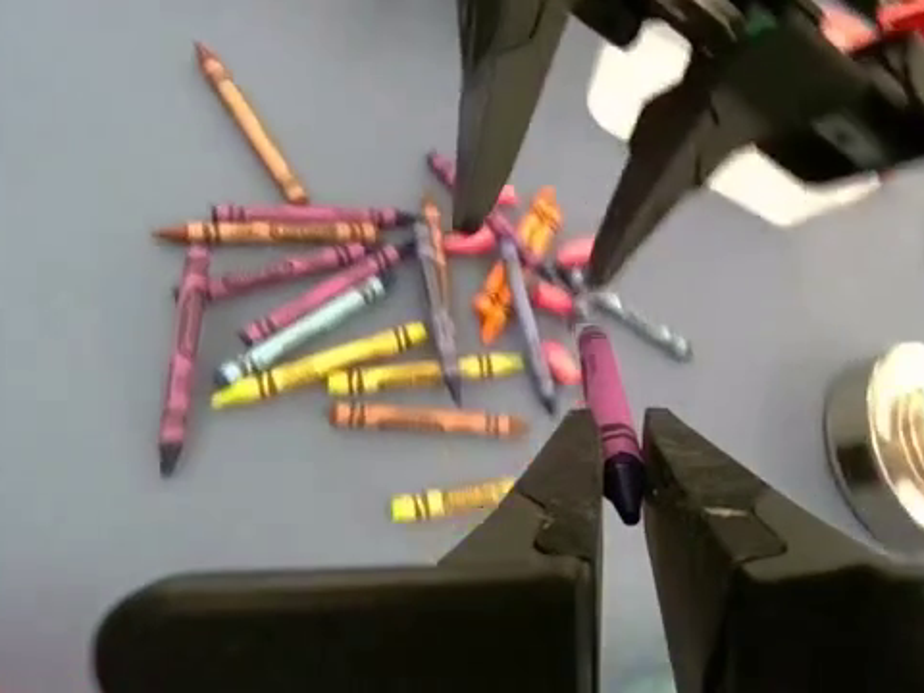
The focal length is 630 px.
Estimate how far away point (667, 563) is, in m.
0.085
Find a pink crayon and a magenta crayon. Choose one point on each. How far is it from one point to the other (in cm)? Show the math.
Pink crayon: at (233, 285), depth: about 26.1 cm
Magenta crayon: at (189, 307), depth: about 24.5 cm
Gap across the image: about 1.4 cm
Depth gap = 26.1 - 24.5 = 1.6 cm
Distance = sqrt(gap across the image^2 + depth gap^2) = sqrt(1.4^2 + 1.6^2) = 2.1 cm
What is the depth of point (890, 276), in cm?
47.9
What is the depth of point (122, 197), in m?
0.259
